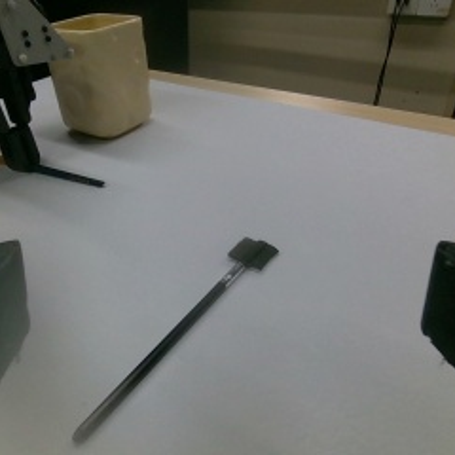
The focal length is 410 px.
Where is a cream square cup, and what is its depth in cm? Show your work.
Location: (99, 78)
Edges: (53, 81), (147, 70)
Apparent size = √((147 − 53)² + (81 − 70)²) = 95 px
Real size ≈ 9.8 cm
Depth = focal length × real size / apparent size = 410 × 9.8 / 95 = 42.3 cm
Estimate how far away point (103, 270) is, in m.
0.270
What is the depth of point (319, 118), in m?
0.452
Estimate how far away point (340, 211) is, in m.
0.304
